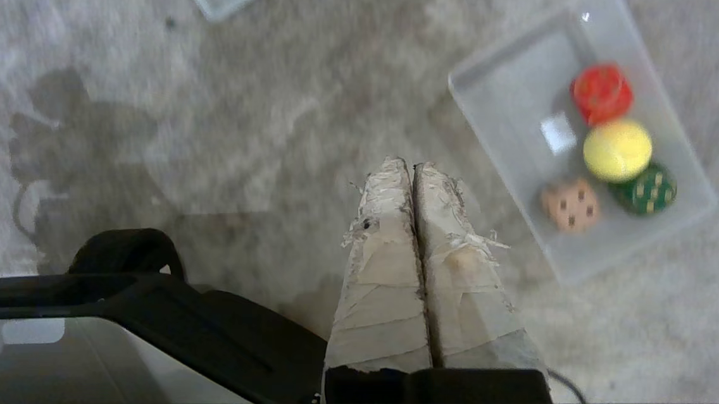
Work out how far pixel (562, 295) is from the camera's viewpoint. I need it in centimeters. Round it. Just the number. 52
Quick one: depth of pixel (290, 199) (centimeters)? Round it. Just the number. 52
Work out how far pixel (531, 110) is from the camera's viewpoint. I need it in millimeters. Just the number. 470
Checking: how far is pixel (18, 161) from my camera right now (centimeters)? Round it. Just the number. 55
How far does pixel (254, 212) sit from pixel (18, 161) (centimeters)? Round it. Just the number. 32
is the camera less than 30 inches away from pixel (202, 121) yes
